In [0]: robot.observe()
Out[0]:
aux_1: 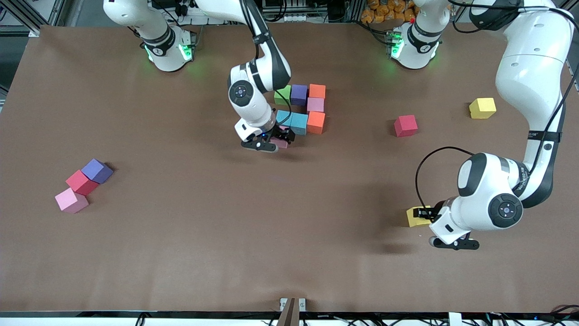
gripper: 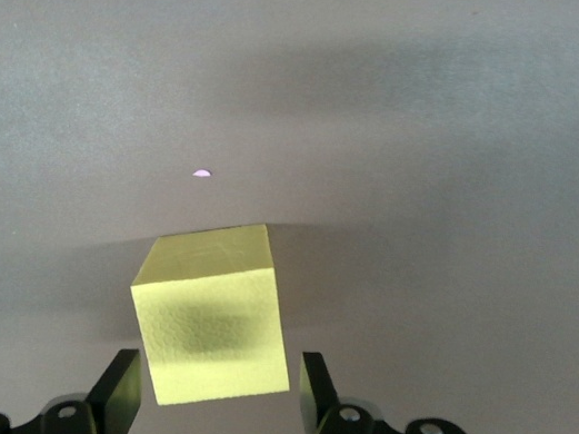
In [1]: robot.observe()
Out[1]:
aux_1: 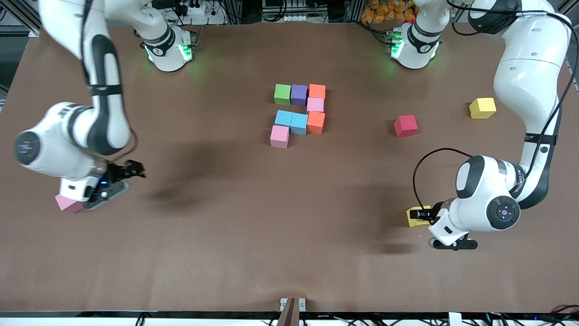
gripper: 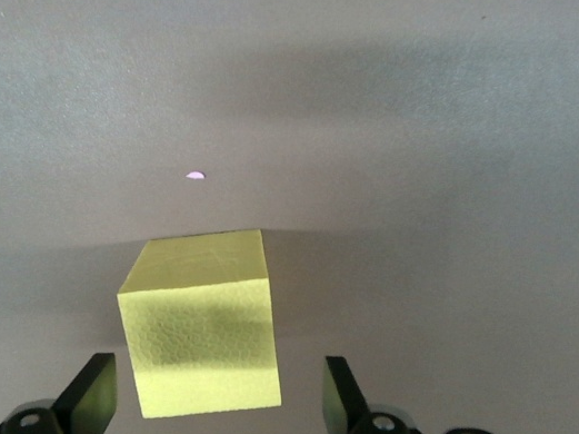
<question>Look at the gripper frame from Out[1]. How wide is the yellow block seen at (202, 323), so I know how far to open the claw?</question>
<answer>59 mm</answer>
